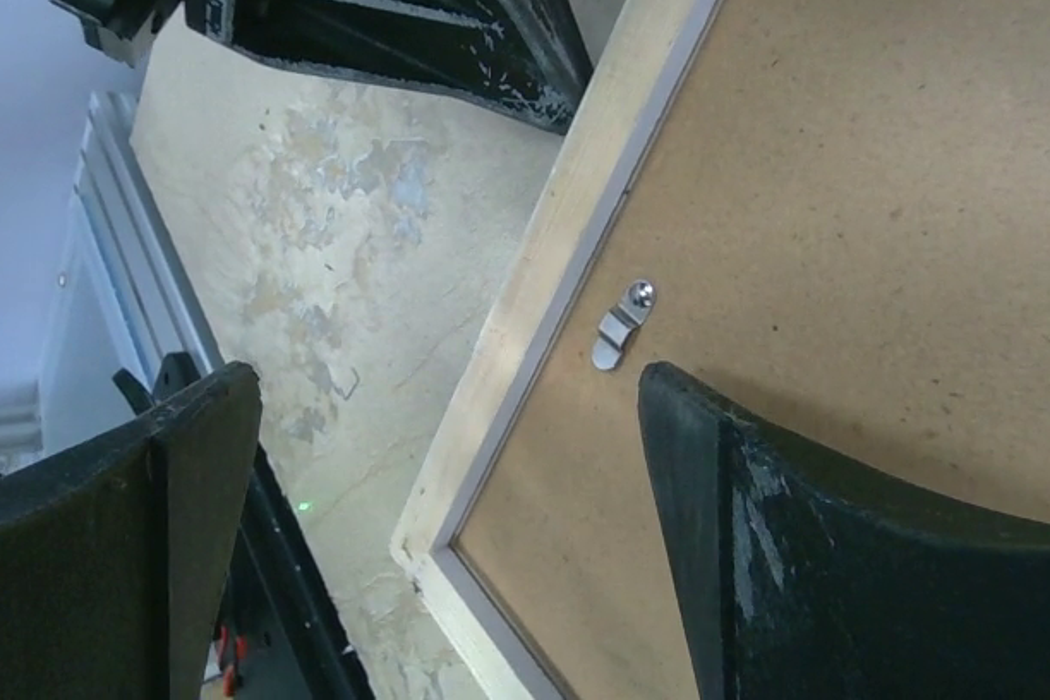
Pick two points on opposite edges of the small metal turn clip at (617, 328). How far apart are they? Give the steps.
Real size ≈ 2.3 cm
Endpoints: (595, 366), (646, 281)
Apparent size = sqrt((646 - 595)^2 + (366 - 281)^2) = 99 px
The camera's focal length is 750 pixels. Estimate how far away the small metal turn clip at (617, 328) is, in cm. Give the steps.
Depth = focal length * real size / apparent size = 750 * 2.3 / 99 = 17.4 cm
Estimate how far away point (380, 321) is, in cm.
25.4
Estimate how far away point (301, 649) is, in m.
0.290
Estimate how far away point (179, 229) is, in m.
0.383
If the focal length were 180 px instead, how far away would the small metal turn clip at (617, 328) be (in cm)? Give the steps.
Depth = focal length * real size / apparent size = 180 * 2.3 / 99 = 4.2 cm
